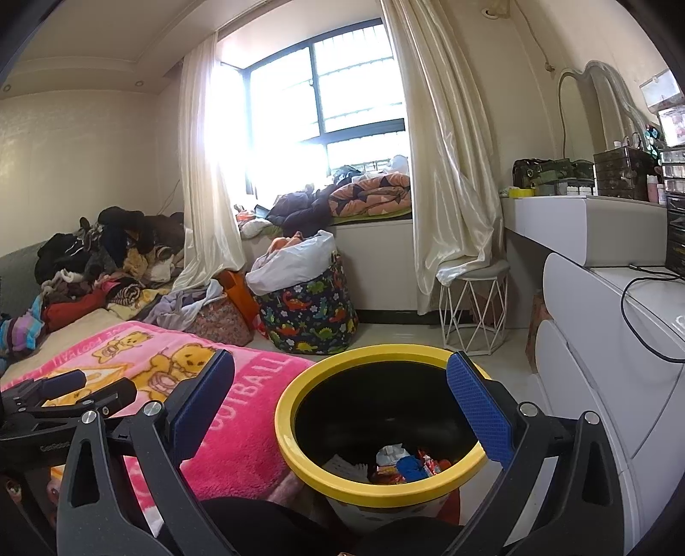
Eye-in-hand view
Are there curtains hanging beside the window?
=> Yes, there are.
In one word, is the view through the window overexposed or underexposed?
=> Overexposed
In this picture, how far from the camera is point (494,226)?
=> 1.08 metres
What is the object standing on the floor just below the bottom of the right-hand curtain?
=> It is a stool with a white wire-frame base.
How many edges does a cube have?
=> A cube has twelve edges.
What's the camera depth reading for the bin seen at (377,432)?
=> 0.41 metres
